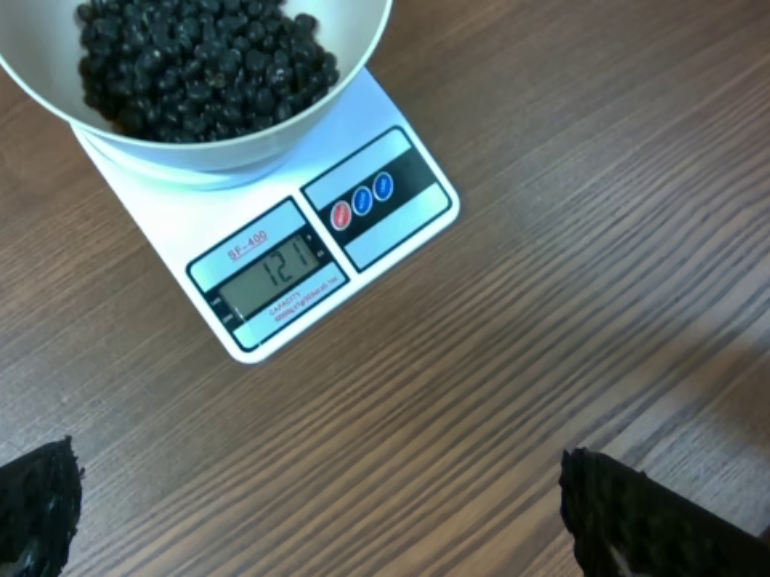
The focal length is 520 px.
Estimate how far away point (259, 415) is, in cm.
27.8
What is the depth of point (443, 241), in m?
0.303
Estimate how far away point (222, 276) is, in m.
0.267
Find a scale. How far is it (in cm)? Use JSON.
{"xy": [276, 234], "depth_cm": 27.2}
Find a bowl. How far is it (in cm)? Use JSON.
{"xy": [28, 26], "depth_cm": 21.9}
